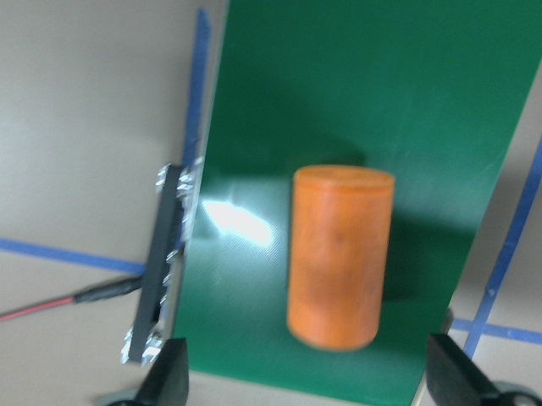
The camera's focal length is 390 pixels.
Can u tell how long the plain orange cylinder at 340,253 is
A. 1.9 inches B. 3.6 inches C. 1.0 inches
B.
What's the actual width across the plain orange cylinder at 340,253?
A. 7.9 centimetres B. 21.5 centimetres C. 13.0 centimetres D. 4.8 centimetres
D.
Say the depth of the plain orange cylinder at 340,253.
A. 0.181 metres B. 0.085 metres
A.
